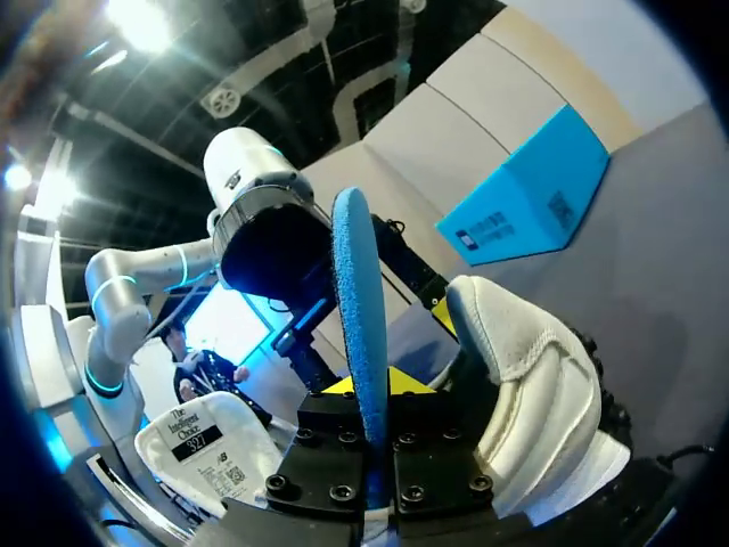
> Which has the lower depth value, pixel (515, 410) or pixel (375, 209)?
pixel (515, 410)
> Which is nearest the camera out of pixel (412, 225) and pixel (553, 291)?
pixel (553, 291)
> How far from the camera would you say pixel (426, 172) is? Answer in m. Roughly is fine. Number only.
1.78
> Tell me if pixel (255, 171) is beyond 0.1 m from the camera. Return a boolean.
true
